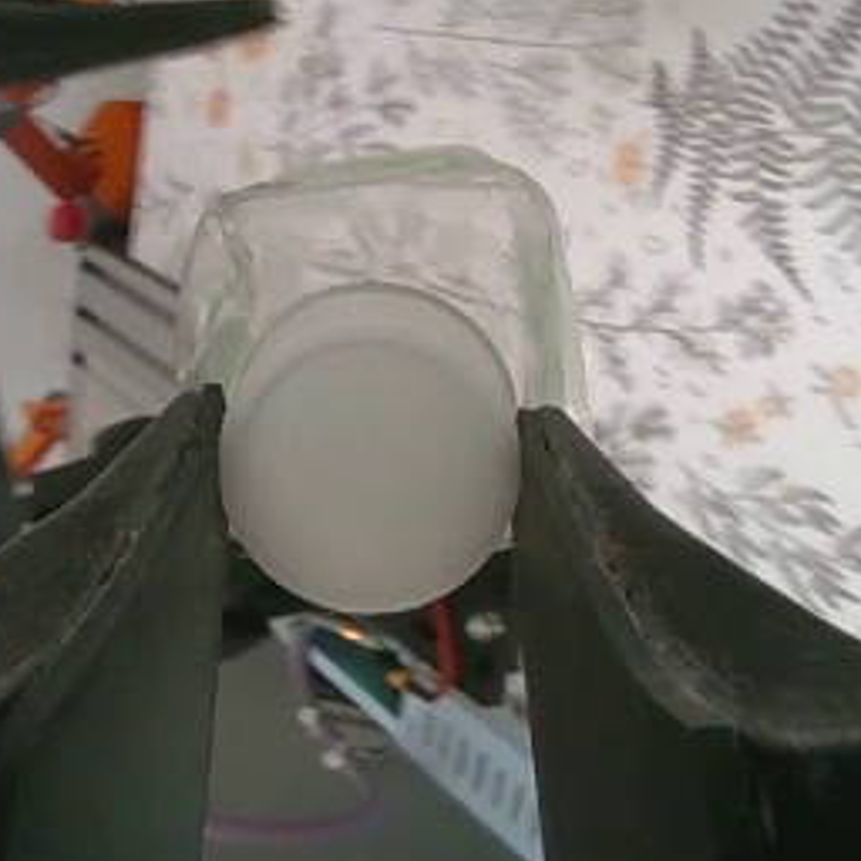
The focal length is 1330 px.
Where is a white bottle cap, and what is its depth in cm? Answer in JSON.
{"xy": [371, 412], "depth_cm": 13.9}
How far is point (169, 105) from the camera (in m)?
0.720
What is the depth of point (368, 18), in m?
0.573
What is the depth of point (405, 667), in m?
0.564
